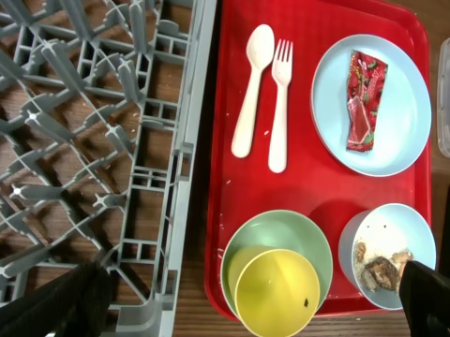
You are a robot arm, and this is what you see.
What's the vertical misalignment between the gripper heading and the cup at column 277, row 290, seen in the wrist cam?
Down by 17.9 centimeters
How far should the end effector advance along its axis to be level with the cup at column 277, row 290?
Around 15.5 centimeters
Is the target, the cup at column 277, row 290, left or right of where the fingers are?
Right
